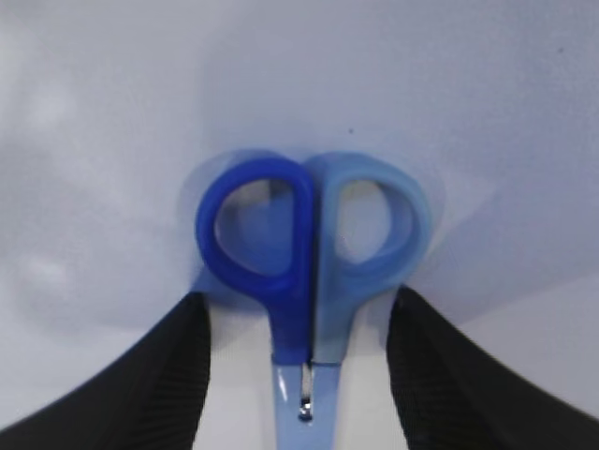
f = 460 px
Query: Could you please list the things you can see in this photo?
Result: I can see a pair of blue scissors, two dark gripper fingers and a pale surface.
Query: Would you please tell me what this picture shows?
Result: The picture shows a close view of a pair of scissors with one dark blue and one lighter blue handle, lying on a pale surface with a dark gripper finger on either side.
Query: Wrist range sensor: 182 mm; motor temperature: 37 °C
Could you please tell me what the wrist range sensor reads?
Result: The wrist range sensor reads 182 mm.
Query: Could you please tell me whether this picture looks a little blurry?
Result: Yes, the picture looks a little blurry.
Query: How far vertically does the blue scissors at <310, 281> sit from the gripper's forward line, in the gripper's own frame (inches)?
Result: up by 0.5 in
